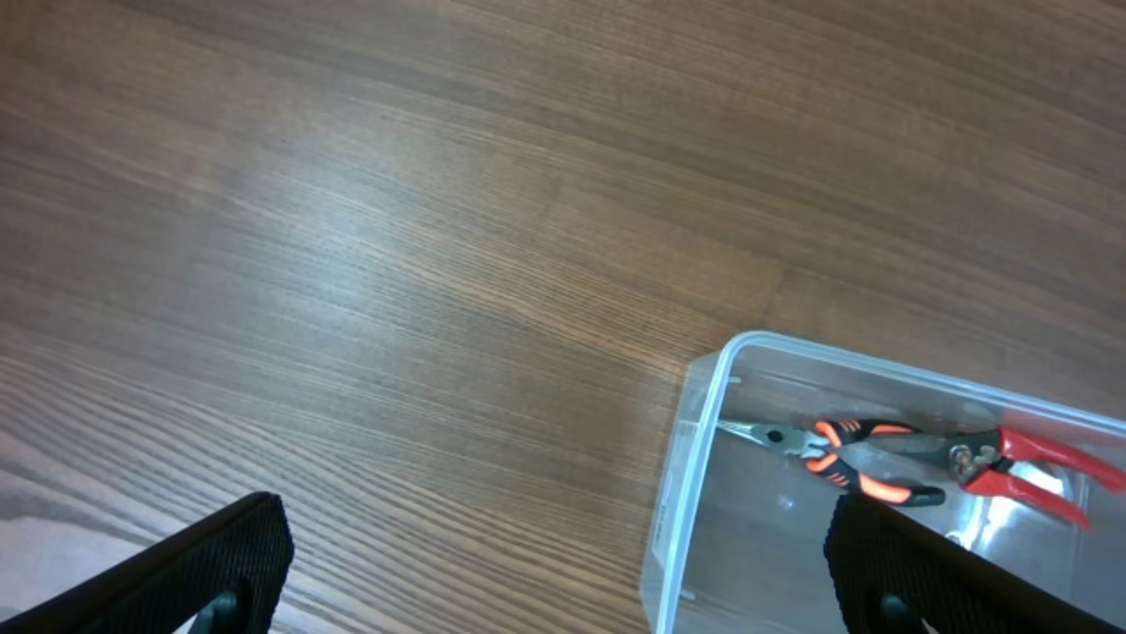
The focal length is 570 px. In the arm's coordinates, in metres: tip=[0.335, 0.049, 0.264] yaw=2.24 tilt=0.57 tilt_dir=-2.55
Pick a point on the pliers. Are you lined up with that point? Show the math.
Pliers: pixel (975, 457)
Spot straight below the gripper: (540, 419)
Gap right in the picture: about 0.276 m
Gap up in the picture: about -0.020 m
Picture right, in the arm's axes = (cos(yaw), sin(yaw)) = (cos(2.24), sin(2.24)) = (-0.620, 0.784)
Picture up, in the arm's axes = (-sin(yaw), cos(yaw)) = (-0.784, -0.620)
Move = gap right * picture right + gap up * picture up = 0.276 * (-0.620, 0.784) + (-0.020) * (-0.784, -0.620) = (-0.155, 0.229) m
New position = tip + move = (0.335, 0.049) + (-0.155, 0.229) = (0.180, 0.278) m
Distance to move = sqrt((-0.155)^2 + 0.229^2) = 0.277 m
Lined up (within 0.02 m)? 0.277 >= 0.02, so no
